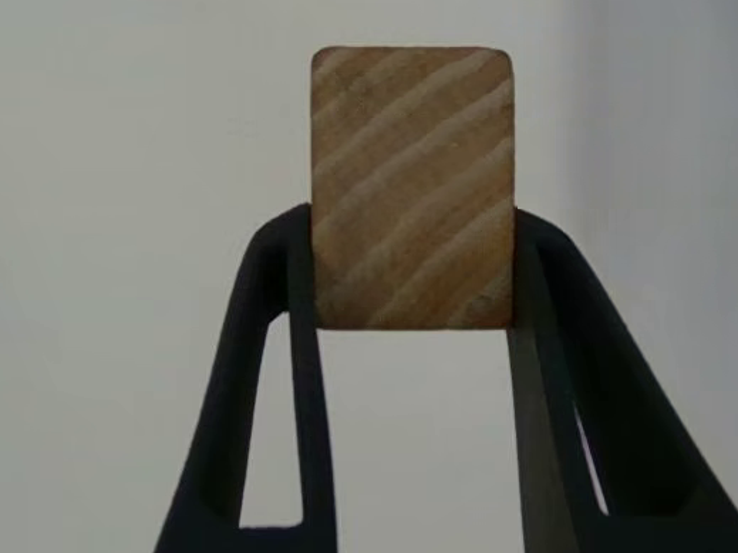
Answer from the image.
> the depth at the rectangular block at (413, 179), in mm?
About 111 mm.
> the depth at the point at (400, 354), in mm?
About 364 mm.
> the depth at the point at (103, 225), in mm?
About 357 mm.
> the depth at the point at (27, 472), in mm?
About 466 mm.
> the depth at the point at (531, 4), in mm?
About 270 mm.
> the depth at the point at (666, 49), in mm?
About 270 mm.
